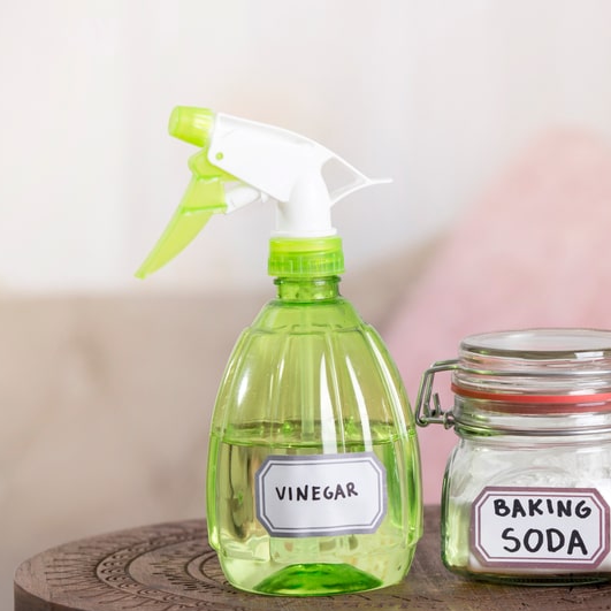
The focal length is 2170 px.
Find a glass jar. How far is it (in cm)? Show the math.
Location: (556, 456)
Opposite edges: (528, 582), (583, 329)
Apparent size = √((583 − 528)² + (582 − 329)²) = 259 px
Real size ≈ 12.0 cm
Distance from the camera = focal length × real size / apparent size = 2170 × 12.0 / 259 = 100.5 cm
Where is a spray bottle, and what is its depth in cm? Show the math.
Location: (299, 382)
Opposite edges: (244, 120), (337, 589)
Apparent size = √((337 − 244)² + (589 − 120)²) = 478 px
Real size ≈ 22.1 cm
Distance from the camera = focal length × real size / apparent size = 2170 × 22.1 / 478 = 100.3 cm
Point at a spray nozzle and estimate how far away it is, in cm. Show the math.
Location: (258, 177)
Opposite edges: (170, 134), (336, 230)
Apparent size = √((336 − 170)² + (230 − 134)²) = 192 px
Real size ≈ 8.8 cm
Distance from the camera = focal length × real size / apparent size = 2170 × 8.8 / 192 = 99.5 cm
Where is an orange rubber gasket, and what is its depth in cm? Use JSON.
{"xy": [571, 398], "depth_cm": 100.0}
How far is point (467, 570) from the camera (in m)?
1.015
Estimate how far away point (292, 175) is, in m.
1.000
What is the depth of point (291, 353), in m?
1.005
